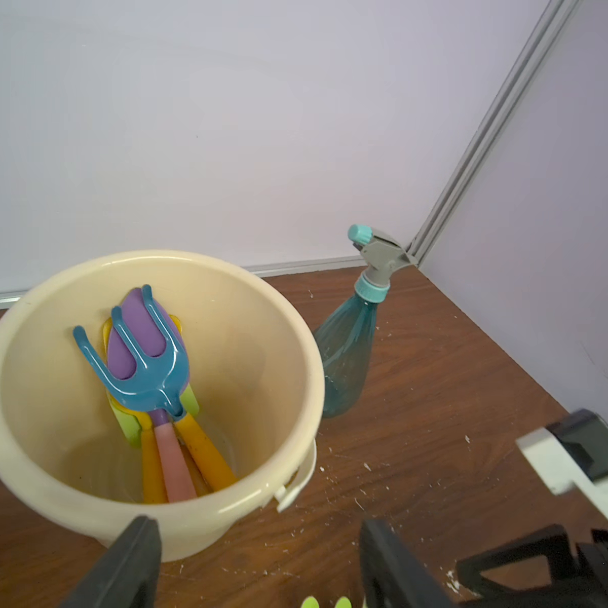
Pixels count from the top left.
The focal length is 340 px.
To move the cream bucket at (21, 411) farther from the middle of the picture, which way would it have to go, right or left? Left
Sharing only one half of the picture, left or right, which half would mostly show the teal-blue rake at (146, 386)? Left
